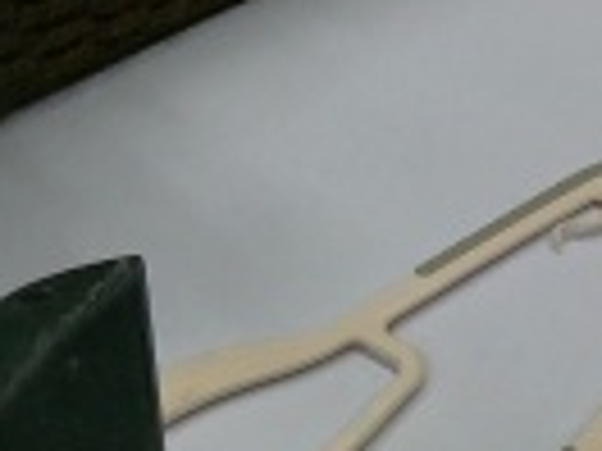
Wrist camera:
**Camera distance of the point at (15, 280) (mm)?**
Roughly 341 mm

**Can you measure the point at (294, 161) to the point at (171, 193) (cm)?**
Roughly 4.4 cm

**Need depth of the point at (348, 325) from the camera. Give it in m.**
Roughly 0.293 m

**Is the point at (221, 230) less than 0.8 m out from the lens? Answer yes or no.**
Yes

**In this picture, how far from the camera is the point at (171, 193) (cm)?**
Roughly 36.1 cm

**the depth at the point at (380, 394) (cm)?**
Roughly 27.3 cm

